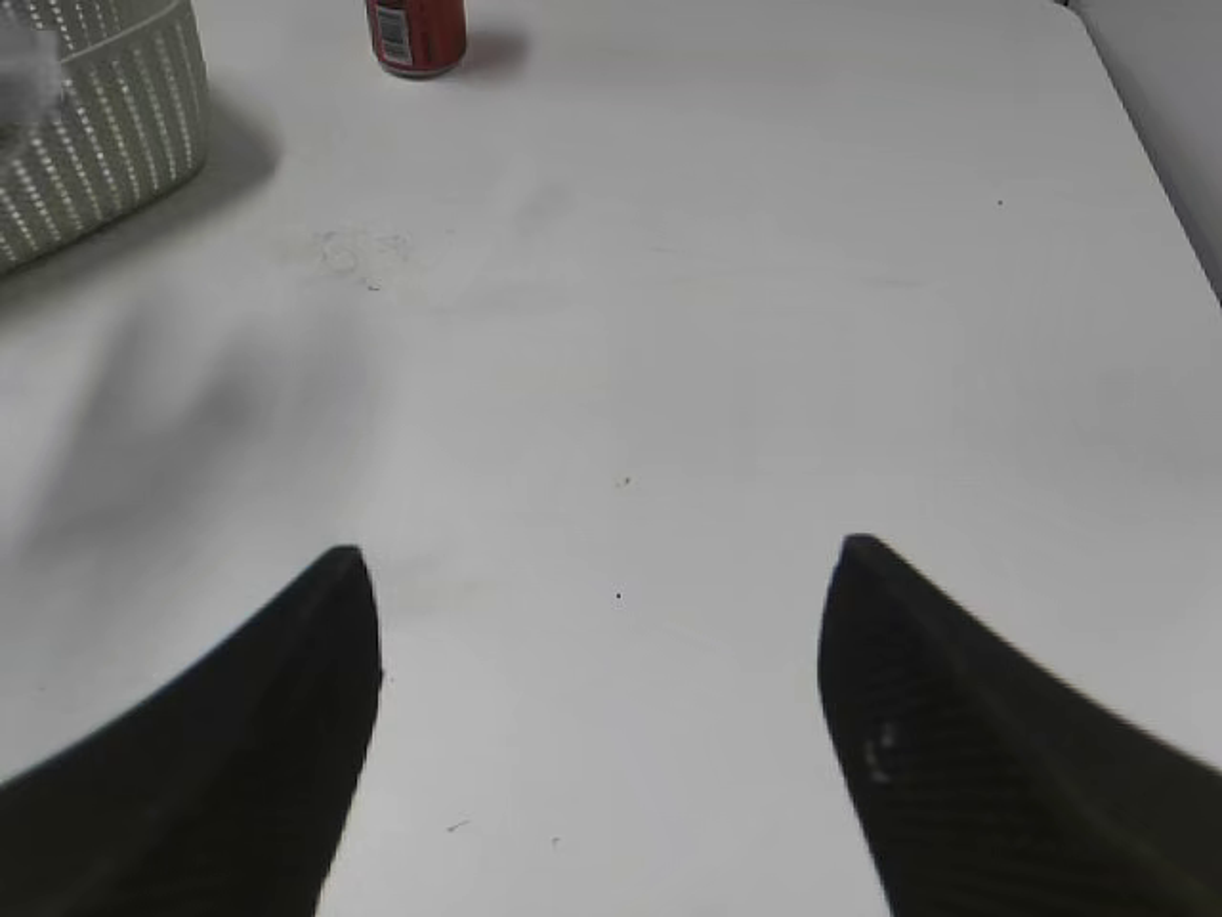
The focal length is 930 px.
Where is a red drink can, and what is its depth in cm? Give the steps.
Pixel: (415, 29)
Edge pixels: (371, 40), (466, 40)
Size in pixels = 466 - 371 = 95 px
Physical size ≈ 5.5 cm
Depth = focal length · physical size / size in pixels = 930 · 5.5 / 95 = 53.8 cm
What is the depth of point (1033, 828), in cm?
6.9
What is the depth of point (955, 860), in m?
0.084
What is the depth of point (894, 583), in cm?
10.4
